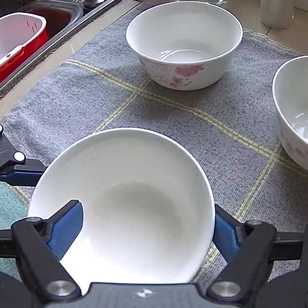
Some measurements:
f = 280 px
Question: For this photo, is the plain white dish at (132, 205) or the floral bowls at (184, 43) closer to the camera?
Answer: The plain white dish is nearer the lens.

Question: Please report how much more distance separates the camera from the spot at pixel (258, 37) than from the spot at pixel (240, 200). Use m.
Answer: by 0.093 m

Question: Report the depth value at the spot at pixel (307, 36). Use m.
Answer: About 0.303 m.

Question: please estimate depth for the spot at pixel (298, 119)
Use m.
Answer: It's roughly 0.233 m from the lens.

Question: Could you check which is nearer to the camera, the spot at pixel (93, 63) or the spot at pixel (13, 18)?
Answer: I'd say the spot at pixel (93, 63).

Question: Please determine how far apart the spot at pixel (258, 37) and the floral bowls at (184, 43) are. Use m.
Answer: Best guess: 0.093 m.

